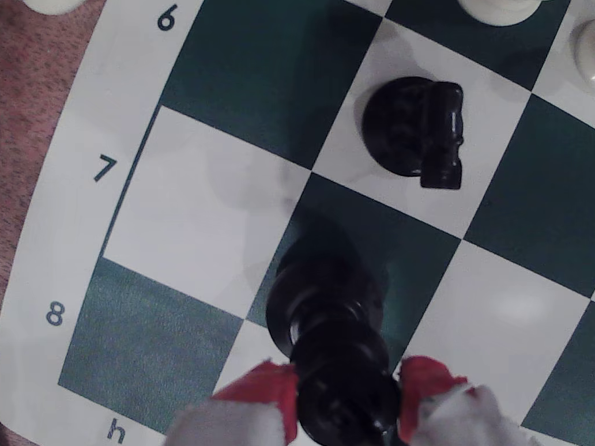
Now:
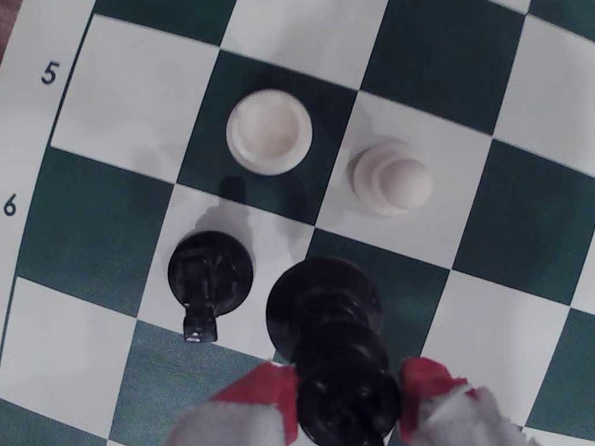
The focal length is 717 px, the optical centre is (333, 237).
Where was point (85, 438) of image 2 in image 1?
[213, 317]
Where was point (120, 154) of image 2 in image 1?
out of view
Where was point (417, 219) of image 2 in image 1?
out of view
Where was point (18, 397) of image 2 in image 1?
[132, 260]
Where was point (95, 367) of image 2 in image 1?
[248, 227]
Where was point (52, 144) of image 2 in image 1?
out of view
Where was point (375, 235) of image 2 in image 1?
[593, 113]
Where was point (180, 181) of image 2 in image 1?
[391, 15]
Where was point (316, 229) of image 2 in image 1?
[536, 95]
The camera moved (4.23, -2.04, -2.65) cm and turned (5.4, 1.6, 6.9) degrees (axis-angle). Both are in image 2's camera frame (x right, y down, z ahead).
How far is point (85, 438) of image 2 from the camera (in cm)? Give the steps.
Match in image 1: (213, 317)
Lens distortion: too large to triangulate
Depth by eye ≈ 18.3 cm
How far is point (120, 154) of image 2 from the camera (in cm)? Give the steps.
Match in image 1: out of view, so can't triangulate
Depth by eye ≈ 17.6 cm
